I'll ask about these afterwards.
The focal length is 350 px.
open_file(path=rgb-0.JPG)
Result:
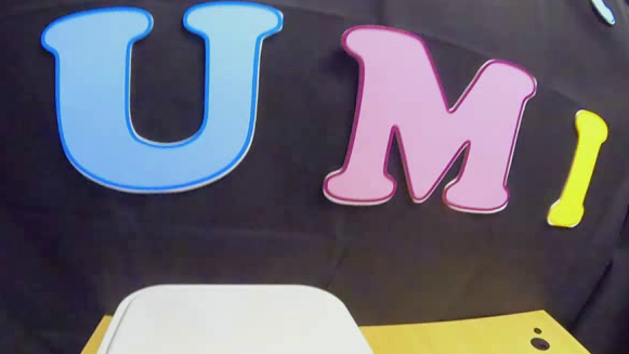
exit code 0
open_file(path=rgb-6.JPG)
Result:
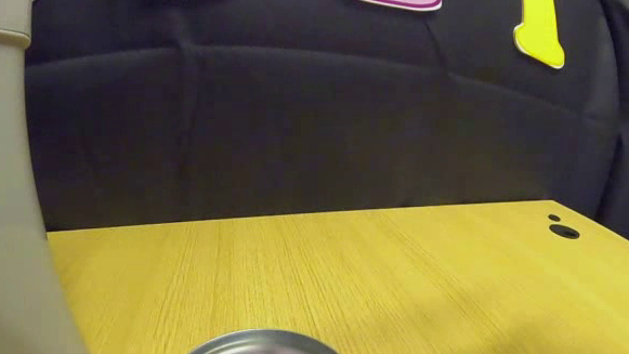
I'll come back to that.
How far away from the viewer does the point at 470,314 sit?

27.1 centimetres

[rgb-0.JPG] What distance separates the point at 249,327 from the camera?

23.2 centimetres

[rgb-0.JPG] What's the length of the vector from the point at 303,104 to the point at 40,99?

38.3 centimetres

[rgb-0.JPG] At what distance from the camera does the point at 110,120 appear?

41.3 centimetres

